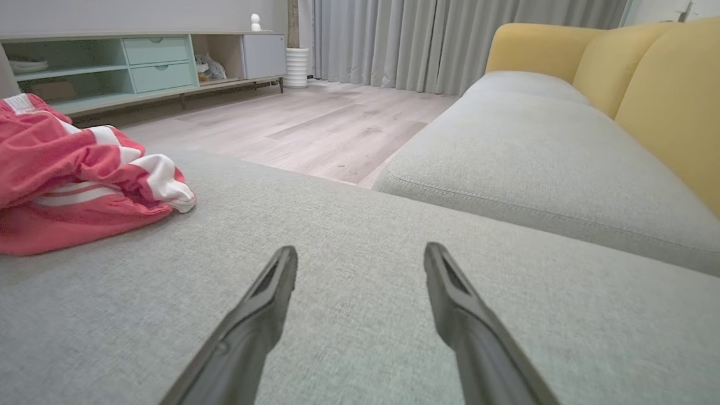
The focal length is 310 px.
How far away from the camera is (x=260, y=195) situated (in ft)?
1.193

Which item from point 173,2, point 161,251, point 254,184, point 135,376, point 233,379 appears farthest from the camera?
point 173,2

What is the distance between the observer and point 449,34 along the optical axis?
3.285 meters

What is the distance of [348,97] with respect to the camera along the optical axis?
3046 millimetres

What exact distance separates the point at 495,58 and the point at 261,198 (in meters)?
2.670

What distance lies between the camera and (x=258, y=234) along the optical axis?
28.2cm

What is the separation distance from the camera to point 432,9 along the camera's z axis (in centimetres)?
325.4

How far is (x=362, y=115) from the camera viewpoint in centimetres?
242.1

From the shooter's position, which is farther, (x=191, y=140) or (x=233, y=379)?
(x=191, y=140)

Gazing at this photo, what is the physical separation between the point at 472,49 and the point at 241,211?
3.524m

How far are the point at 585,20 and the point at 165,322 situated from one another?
147.64 inches

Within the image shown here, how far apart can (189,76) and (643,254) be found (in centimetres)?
247.9

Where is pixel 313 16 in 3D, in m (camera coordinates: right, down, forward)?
(-0.530, -2.113, 3.739)

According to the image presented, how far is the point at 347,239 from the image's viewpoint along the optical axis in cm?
28.0

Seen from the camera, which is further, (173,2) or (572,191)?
(173,2)

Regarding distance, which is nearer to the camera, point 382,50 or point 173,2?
point 173,2

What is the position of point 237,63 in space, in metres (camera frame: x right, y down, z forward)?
(-0.968, -1.093, 2.565)

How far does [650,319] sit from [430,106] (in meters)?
2.887

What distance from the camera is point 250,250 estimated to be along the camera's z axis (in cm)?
25.8

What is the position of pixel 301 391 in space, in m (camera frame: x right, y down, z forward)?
(-0.030, 0.098, 0.154)

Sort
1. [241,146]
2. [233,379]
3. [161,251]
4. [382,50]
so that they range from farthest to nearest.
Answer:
[382,50]
[241,146]
[161,251]
[233,379]

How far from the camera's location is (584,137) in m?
0.761

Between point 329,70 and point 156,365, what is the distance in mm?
4108
